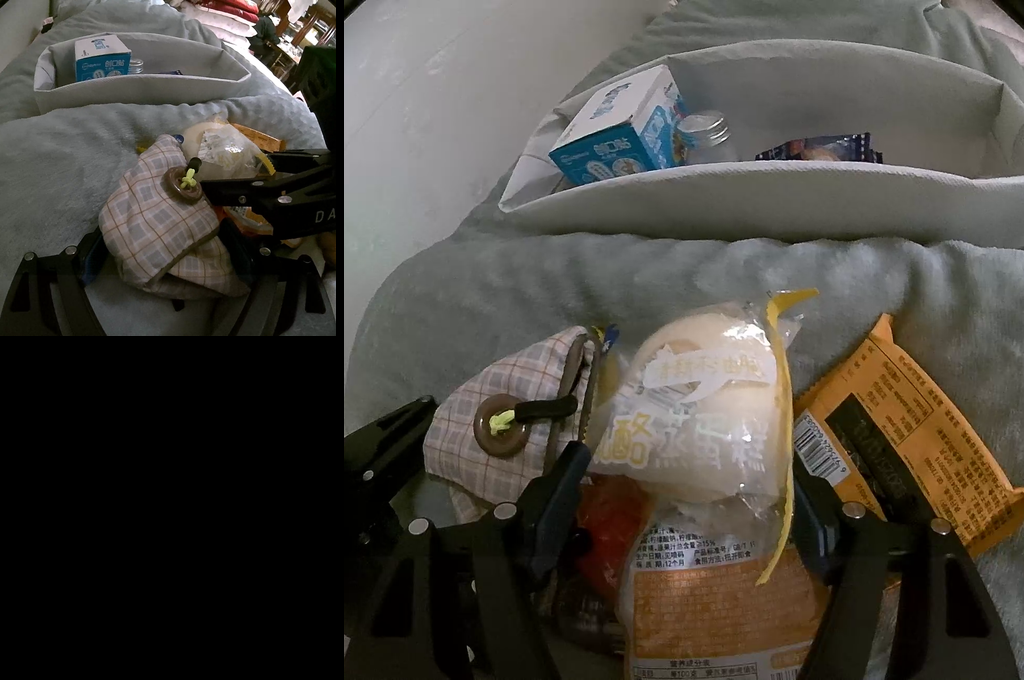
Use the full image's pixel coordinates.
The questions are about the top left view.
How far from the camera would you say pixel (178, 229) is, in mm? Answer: 76 millimetres
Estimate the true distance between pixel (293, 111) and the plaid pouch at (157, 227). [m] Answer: 0.264 metres
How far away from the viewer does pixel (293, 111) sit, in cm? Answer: 18.4 centimetres
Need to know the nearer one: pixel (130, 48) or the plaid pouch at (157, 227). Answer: The plaid pouch at (157, 227)
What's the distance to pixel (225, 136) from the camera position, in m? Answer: 0.128 metres
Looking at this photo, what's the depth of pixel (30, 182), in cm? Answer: 6.5 centimetres
